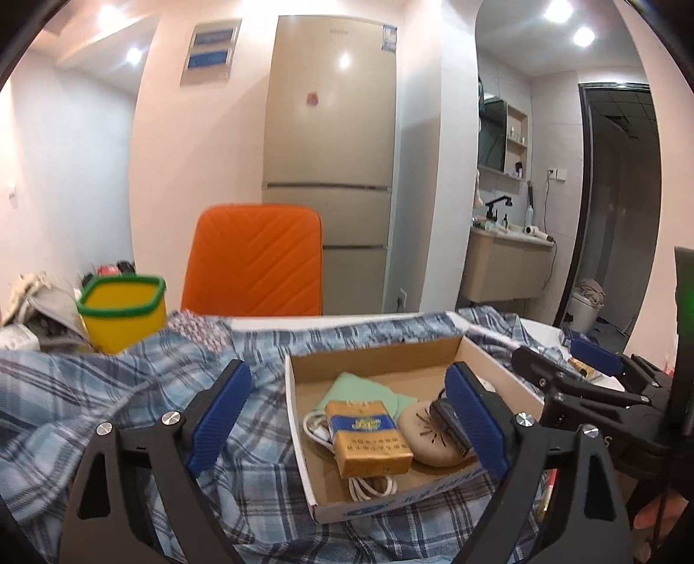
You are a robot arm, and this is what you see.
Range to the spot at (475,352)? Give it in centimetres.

31.7 centimetres

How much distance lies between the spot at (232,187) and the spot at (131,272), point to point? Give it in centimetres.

177.6 centimetres

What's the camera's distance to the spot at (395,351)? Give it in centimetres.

32.2 centimetres

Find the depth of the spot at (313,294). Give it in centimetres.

58.8 centimetres

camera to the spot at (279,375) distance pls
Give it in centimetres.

30.7 centimetres

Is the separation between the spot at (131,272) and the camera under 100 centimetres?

No

